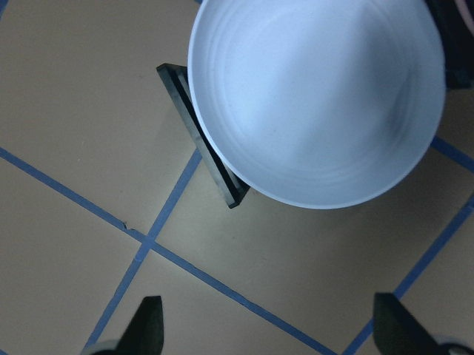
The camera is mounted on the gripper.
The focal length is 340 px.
With respect to the gripper tips, the lateral displacement of the plate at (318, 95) is 56 mm to the right.
Measured along the approach axis, the fingertips are short of the plate by 152 mm.
On the wrist cam picture, the plate is away from where the fingers aim, vertically, by 113 mm up.
